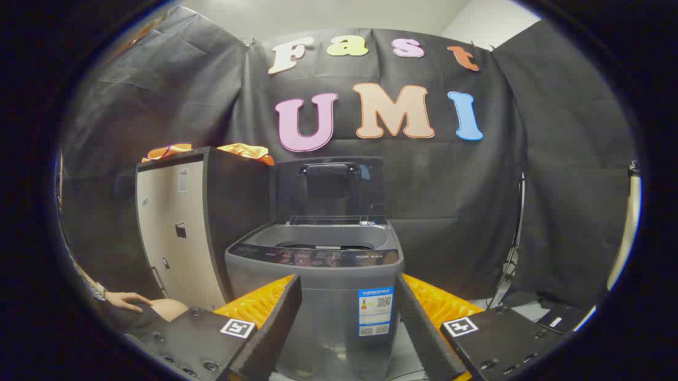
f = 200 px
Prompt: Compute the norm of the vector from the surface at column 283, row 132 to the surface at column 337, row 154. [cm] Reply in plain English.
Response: The distance of the surface at column 283, row 132 from the surface at column 337, row 154 is about 29.2 cm.

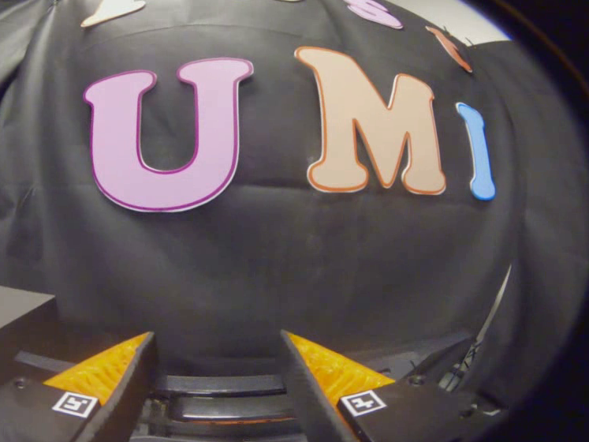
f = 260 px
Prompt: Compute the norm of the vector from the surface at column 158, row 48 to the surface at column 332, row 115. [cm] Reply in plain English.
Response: The distance of the surface at column 158, row 48 from the surface at column 332, row 115 is about 35.7 cm.

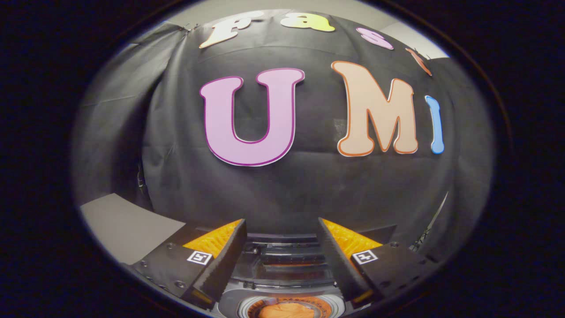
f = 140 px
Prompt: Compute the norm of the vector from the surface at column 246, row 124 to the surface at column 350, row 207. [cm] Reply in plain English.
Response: The distance of the surface at column 246, row 124 from the surface at column 350, row 207 is about 40.8 cm.

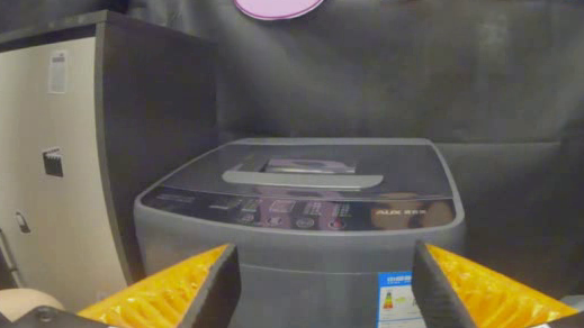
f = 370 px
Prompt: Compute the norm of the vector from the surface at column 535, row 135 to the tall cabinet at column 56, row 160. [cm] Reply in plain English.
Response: The distance of the surface at column 535, row 135 from the tall cabinet at column 56, row 160 is about 91.5 cm.

